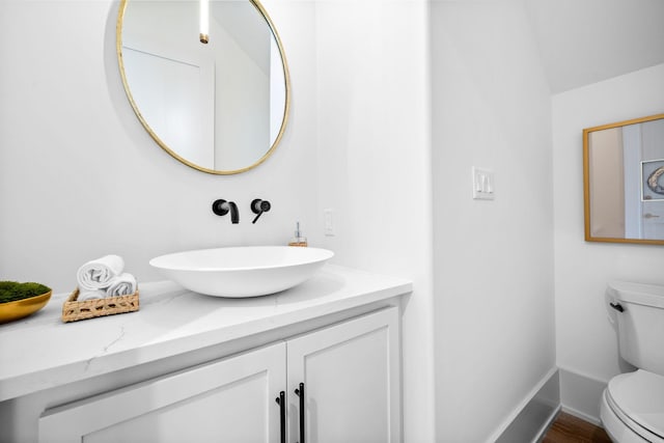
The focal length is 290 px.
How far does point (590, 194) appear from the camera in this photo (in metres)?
1.48

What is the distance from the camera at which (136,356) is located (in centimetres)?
48

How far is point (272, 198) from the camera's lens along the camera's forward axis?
1220 mm

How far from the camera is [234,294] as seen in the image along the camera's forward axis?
676 millimetres

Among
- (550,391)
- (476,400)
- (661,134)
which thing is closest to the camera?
(476,400)

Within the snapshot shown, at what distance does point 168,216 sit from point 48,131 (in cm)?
37

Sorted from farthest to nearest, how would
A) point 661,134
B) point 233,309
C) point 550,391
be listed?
point 550,391 > point 661,134 > point 233,309

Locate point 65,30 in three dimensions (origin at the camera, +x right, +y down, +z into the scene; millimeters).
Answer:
(-761, -546, 816)

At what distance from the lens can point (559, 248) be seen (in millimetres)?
1624

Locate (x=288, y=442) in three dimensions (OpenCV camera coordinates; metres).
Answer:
(-0.10, 0.50, 0.65)

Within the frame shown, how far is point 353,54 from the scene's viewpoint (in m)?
1.16

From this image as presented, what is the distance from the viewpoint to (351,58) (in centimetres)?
117

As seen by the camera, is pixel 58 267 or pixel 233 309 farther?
pixel 58 267

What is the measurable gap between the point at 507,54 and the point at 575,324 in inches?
57.2

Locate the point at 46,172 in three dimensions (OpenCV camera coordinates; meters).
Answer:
(-0.79, -0.13, 0.79)

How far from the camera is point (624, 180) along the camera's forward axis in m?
1.37

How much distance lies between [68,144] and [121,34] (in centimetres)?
39

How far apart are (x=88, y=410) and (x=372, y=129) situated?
1045 millimetres

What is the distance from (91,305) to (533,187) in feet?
5.88

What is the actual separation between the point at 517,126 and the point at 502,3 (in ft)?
1.72

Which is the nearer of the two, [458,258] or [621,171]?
[458,258]

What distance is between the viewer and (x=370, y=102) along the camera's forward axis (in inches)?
42.6

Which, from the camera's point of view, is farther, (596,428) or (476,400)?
(596,428)
